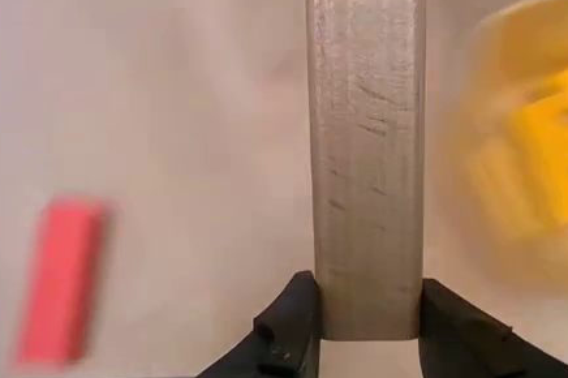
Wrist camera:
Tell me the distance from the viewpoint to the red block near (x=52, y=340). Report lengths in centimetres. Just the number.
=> 18.9
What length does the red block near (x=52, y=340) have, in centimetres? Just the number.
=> 7.6
